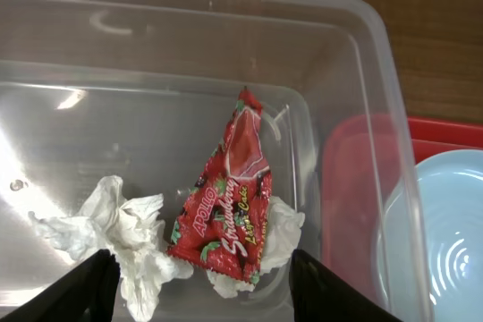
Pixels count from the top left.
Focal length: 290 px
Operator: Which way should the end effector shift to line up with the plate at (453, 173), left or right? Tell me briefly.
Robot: Should be right.
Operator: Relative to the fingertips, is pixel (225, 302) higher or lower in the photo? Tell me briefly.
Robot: In the photo, pixel (225, 302) appears lower than the fingertips.
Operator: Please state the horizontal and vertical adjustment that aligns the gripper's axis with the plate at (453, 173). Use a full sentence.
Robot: It's 21.1 cm right and 4.4 cm down in the gripper's frame.
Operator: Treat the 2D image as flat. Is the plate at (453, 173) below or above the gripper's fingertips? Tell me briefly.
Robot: In the 2D image, the plate at (453, 173) is above the gripper's fingertips.
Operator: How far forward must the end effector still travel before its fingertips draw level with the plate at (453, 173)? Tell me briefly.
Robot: Close to 14.4 cm.
